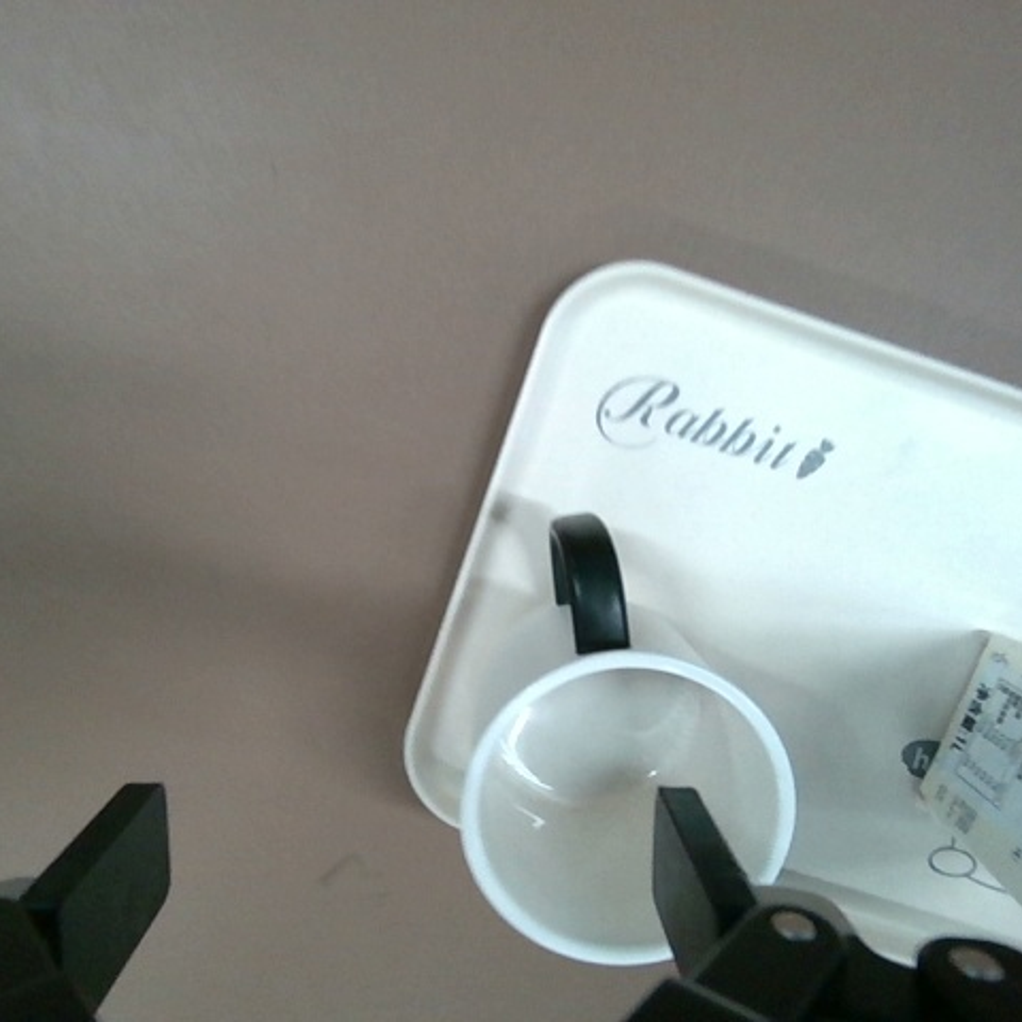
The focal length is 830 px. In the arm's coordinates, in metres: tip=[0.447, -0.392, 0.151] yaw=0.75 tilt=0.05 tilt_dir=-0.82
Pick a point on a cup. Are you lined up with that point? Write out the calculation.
Cup: pixel (627, 799)
Going straight down, the gripper lands at: (435, 635)
Offset right in the image: about 0.072 m
Offset up in the image: about -0.069 m
Image right, in the arm's axes = (cos(yaw), sin(yaw)) = (cos(0.75), sin(0.75)) = (0.732, 0.682)
Image up, in the arm's axes = (-sin(yaw), cos(yaw)) = (-0.682, 0.732)
Move = offset right * image right + offset up * image up = 0.072 * (0.732, 0.682) + (-0.069) * (-0.682, 0.732) = (0.100, -0.001) m
Goal = tip + move = (0.447, -0.392) + (0.100, -0.001) = (0.547, -0.393) m
Distance to move = sqrt(0.100^2 + (-0.001)^2) = 0.100 m
Lined up (within 0.02 m)? 0.100 >= 0.02, so no
